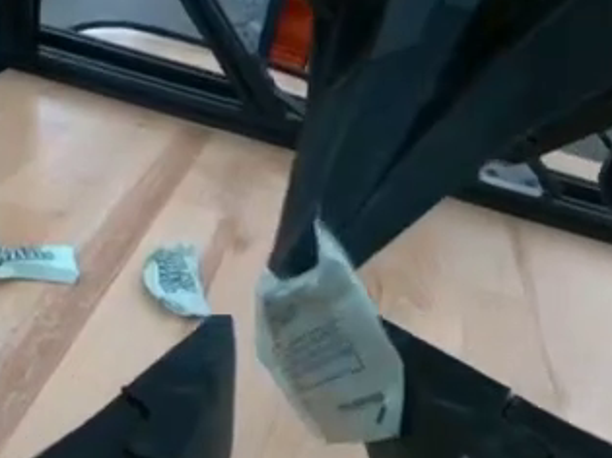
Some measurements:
Query: For this image, determine the depth of pixel <294, 55>.
A) 2206.5 centimetres
B) 237.7 centimetres
C) 1049.8 centimetres
D) 499.5 centimetres
Result: B)
Query: how far away is pixel <434, 193> from the camera in this shot
A) 10.9 centimetres
B) 17.6 centimetres
C) 6.7 centimetres
D) 28.5 centimetres
Result: A)
Query: Pixel <296, 365> and pixel <564, 136>: which of them is farther from the lens?
A) pixel <296, 365>
B) pixel <564, 136>
Result: B)
